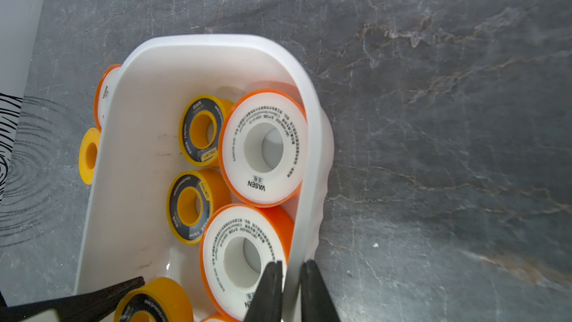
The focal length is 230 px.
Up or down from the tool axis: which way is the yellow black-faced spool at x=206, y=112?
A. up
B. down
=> A. up
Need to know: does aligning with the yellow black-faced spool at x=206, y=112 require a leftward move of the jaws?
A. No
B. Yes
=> B. Yes
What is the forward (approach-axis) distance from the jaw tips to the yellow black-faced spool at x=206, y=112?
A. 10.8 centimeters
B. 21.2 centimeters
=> A. 10.8 centimeters
